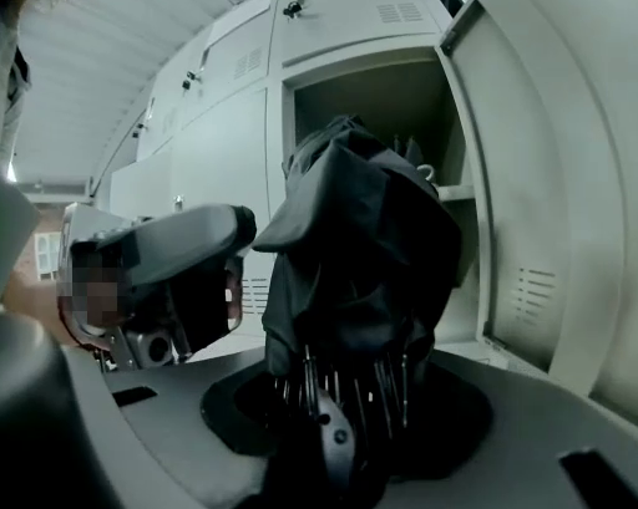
Please tell me whether pixel <267, 102> or pixel <303, 288> is farther from the camera.
Pixel <267, 102>
Which one is less deep in the scene, pixel <499, 122> or pixel <371, 98>?
Pixel <499, 122>
Depth reading at pixel <266, 149>? (in millimeters)
262 mm
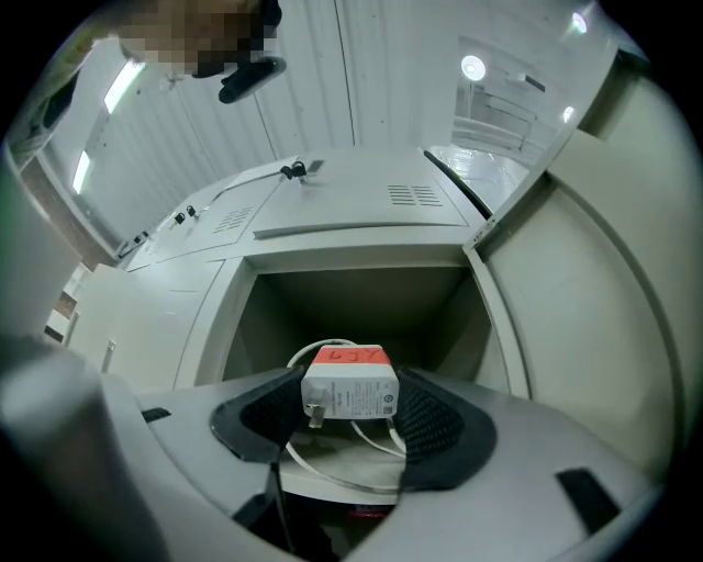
Please tell me whether pixel <467, 300> or pixel <470, 206> is farther from the camera.
Pixel <467, 300>
Which one is less deep in the scene, pixel <285, 222> or pixel <489, 225>?
Pixel <489, 225>
Depth reading at pixel <438, 148>? (in millimeters)
456 mm
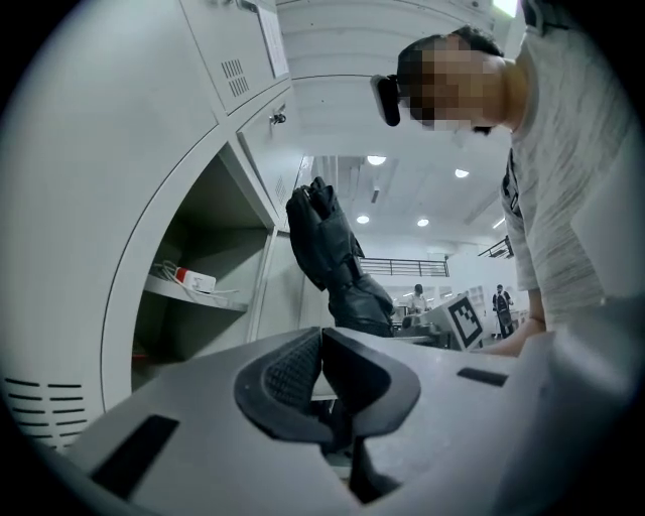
Please tell me whether pixel <256, 155> or the open locker at <203, 251> is farther from the camera.
The open locker at <203, 251>
Which one is less deep in the scene, pixel <438, 250> or pixel <454, 318>?
Pixel <454, 318>
Depth reading at pixel <216, 142>? (in millimeters)
158 mm
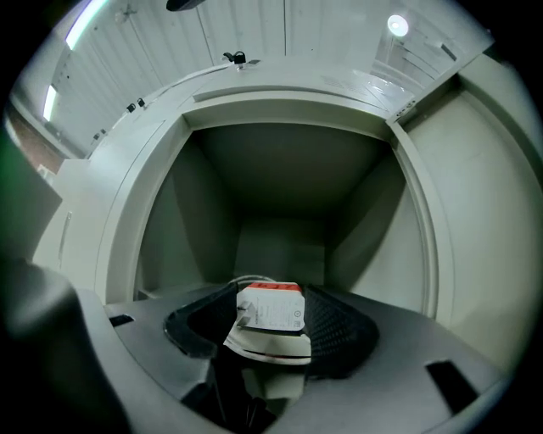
Please tell me whether the grey metal locker at <288, 186> or pixel <252, 135> is farther from the camera.
The grey metal locker at <288, 186>
Which one is less deep in the scene, pixel <352, 197> or pixel <303, 254>?
Pixel <352, 197>
Depth reading at pixel <344, 255>? (in millimeters)
300 mm
